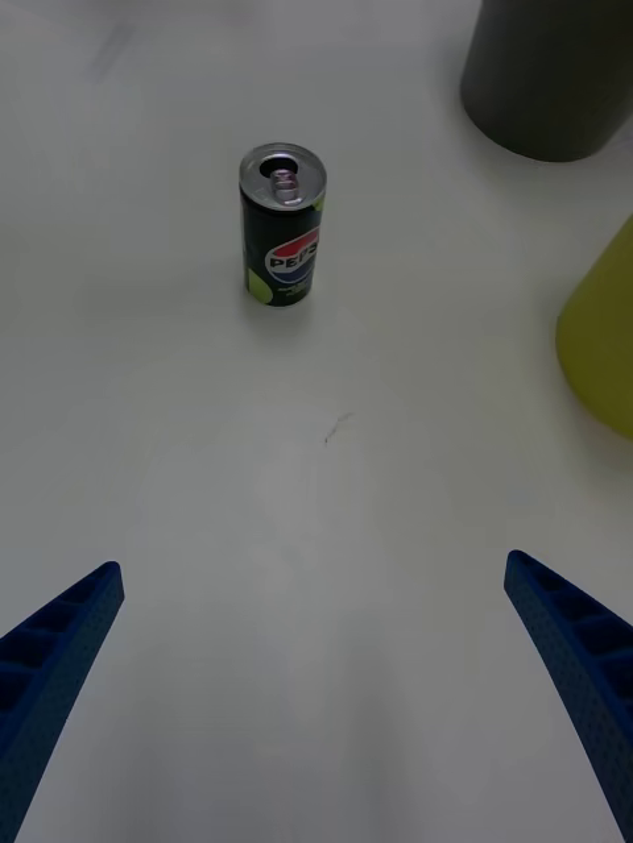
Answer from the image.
Quick check: width of the small silver can in inches? Digits only.
1.9
the depth at the green bin at x=603, y=341 in inches? Digits only.
13.4
How much length does the small silver can have in inches? Digits only.
4.3
Which is farther out, the small silver can or the gray bin at x=551, y=75?
gray bin
